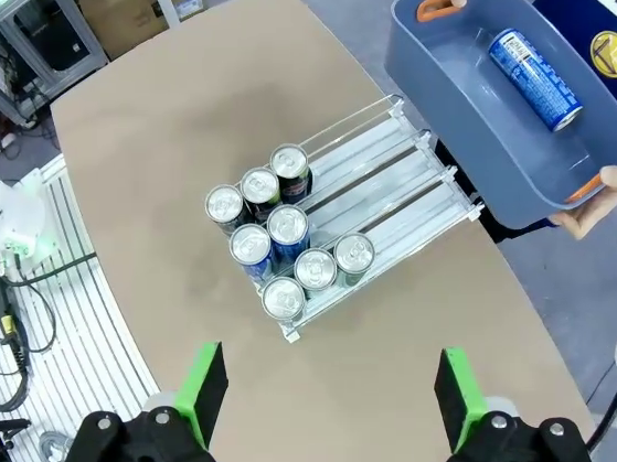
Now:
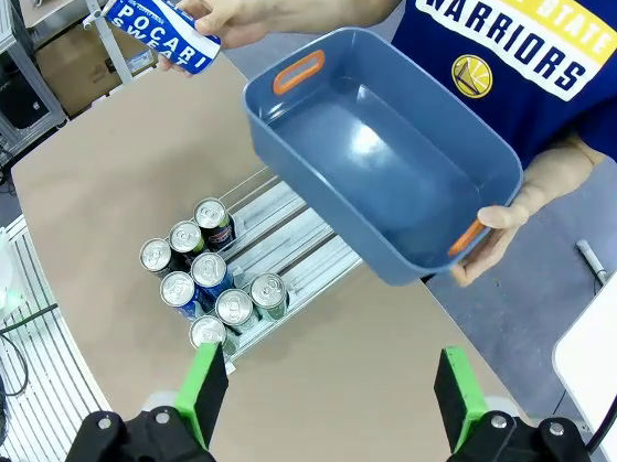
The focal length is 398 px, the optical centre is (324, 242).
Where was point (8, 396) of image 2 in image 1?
[32, 352]
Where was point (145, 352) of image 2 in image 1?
[196, 313]
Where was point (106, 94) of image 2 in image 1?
[151, 38]
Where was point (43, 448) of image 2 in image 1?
[68, 410]
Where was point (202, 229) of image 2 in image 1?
[280, 178]
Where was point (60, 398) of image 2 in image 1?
[90, 357]
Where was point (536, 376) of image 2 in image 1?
[572, 365]
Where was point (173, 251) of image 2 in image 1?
[246, 201]
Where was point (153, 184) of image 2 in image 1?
[216, 127]
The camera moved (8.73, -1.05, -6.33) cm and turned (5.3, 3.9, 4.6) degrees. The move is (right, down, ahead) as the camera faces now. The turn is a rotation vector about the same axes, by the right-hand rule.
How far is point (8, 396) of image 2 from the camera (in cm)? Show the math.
Same point in image 1: (32, 352)
Lens distortion: too large to triangulate
Depth ≈ 68.3 cm
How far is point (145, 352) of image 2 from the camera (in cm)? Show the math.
Same point in image 1: (196, 313)
Lens distortion: too large to triangulate
Depth ≈ 63.6 cm
